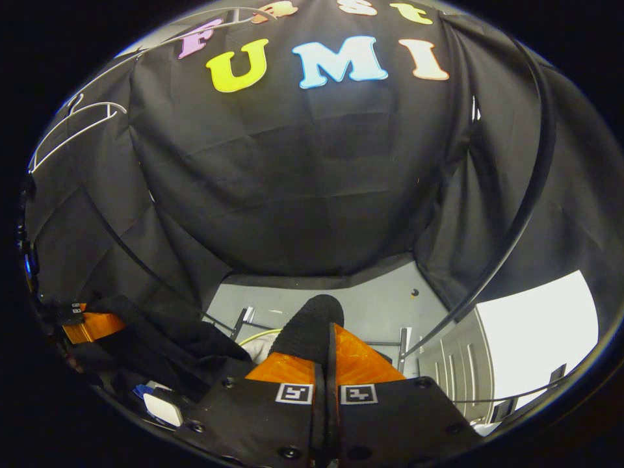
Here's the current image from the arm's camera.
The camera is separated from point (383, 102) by 24.5 inches.
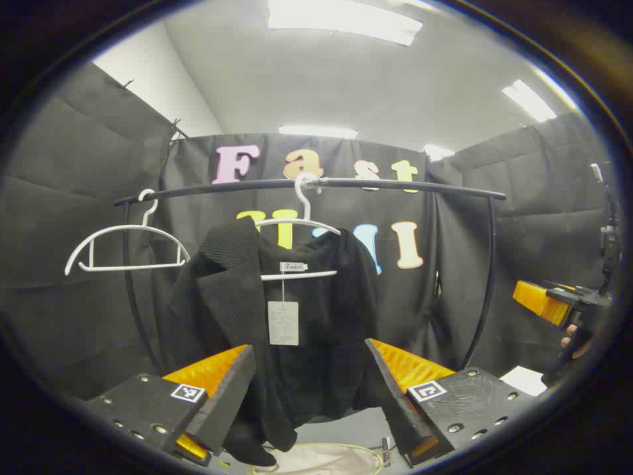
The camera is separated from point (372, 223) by 43.1 inches.
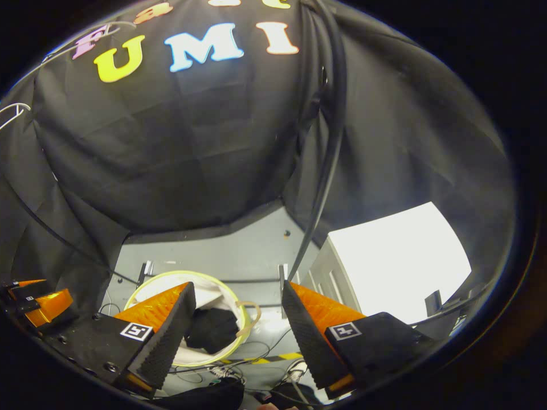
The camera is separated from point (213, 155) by 32.8 inches.
